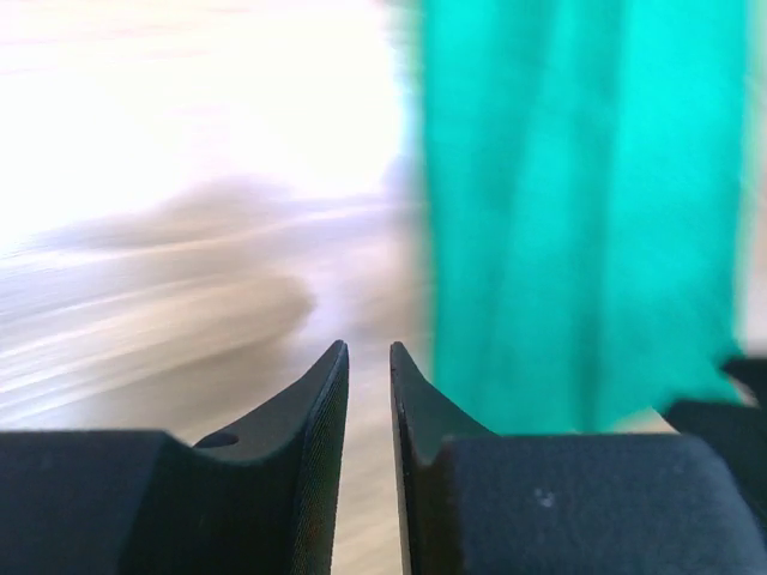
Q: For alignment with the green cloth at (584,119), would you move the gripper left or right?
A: Right.
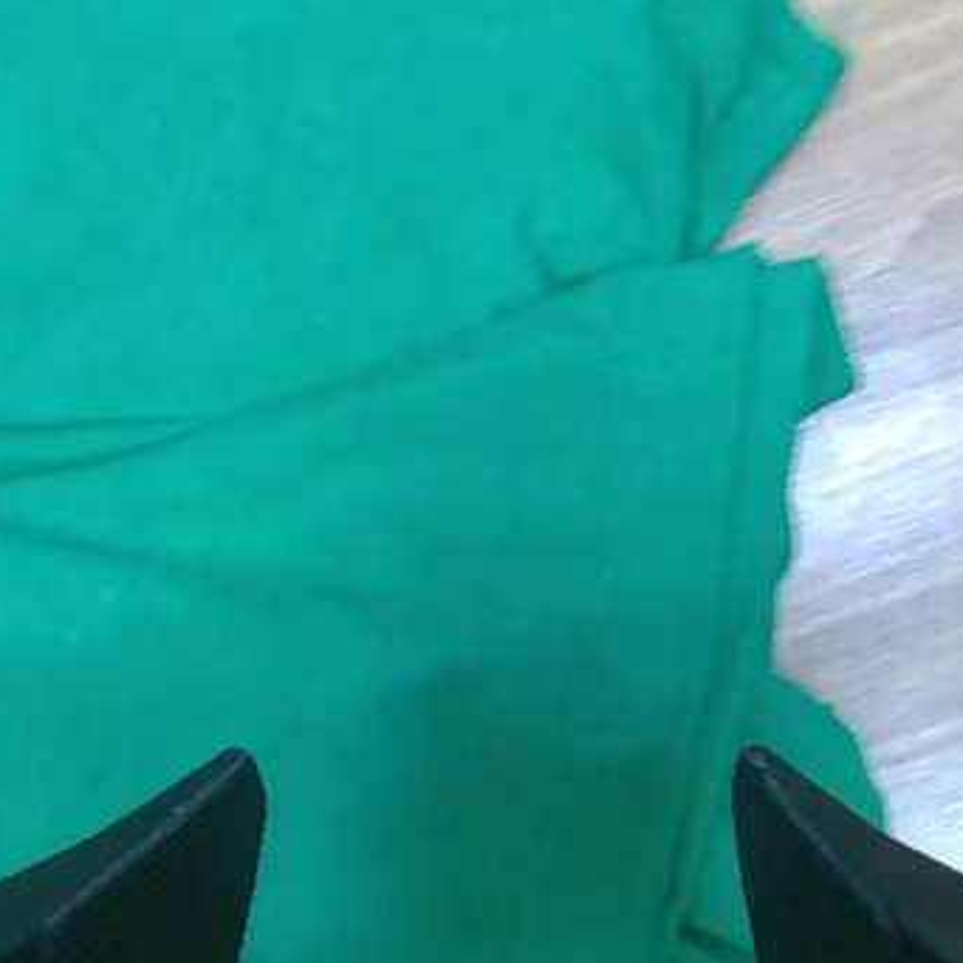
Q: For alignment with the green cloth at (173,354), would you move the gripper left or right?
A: Left.
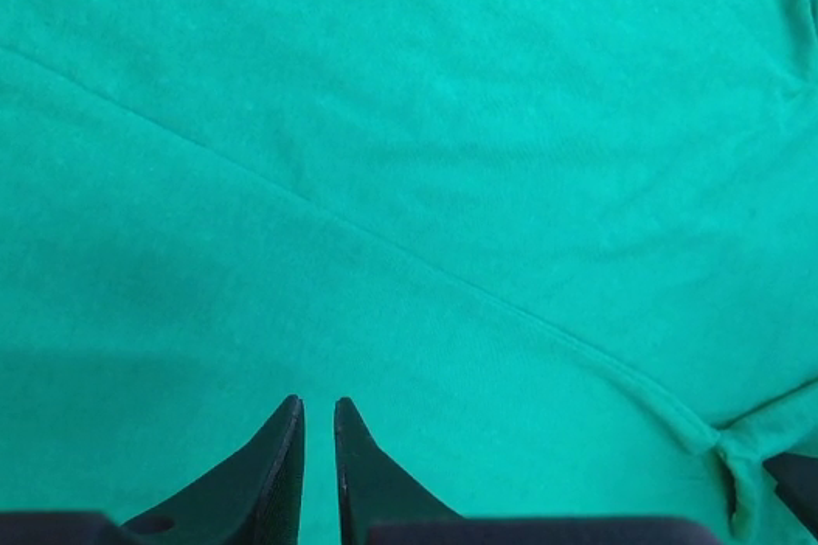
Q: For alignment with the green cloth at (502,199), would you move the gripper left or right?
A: Right.
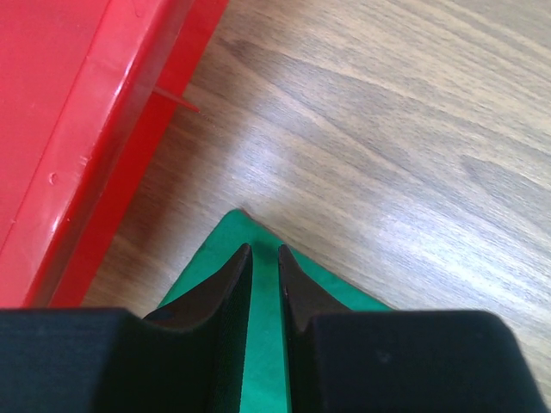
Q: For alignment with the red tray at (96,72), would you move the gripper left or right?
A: Left.
